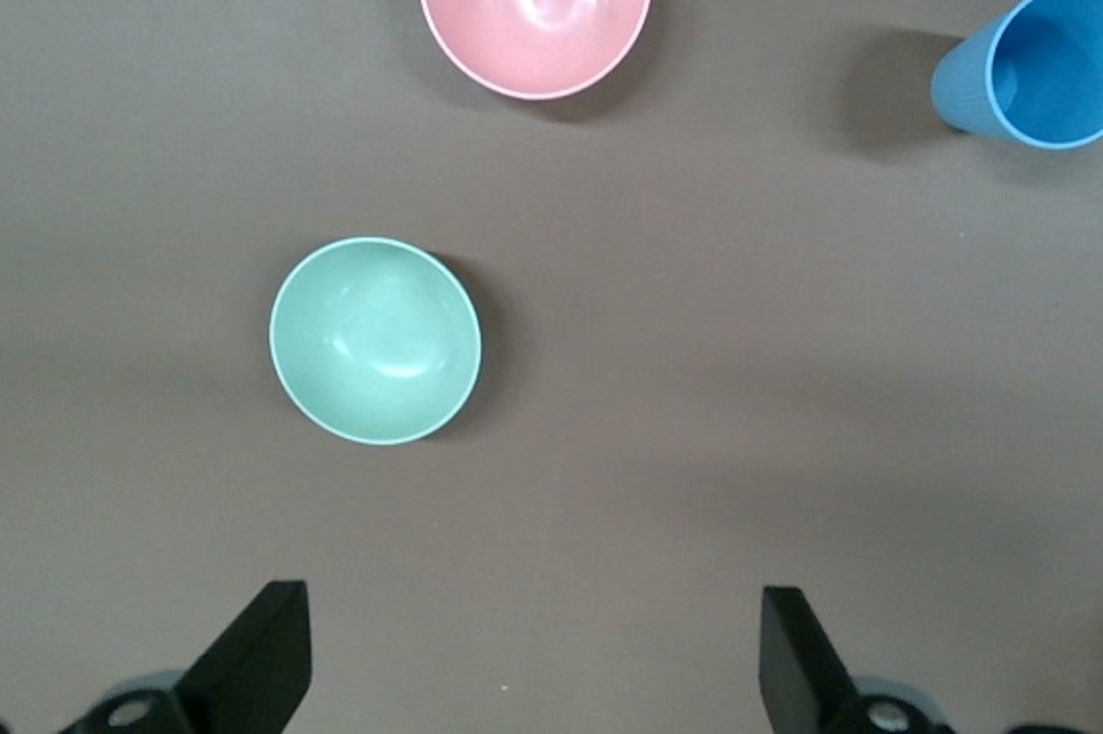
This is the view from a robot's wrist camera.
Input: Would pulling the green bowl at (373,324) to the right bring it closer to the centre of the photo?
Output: Yes
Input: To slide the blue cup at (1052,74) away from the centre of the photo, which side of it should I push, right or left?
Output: Left
